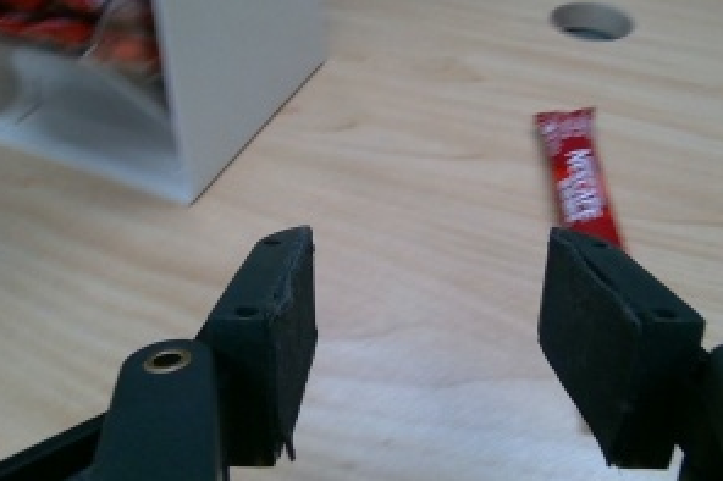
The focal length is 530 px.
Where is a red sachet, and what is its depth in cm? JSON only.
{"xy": [580, 179], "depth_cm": 21.6}
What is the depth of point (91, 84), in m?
0.284
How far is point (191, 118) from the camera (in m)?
0.210
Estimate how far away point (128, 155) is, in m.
0.249
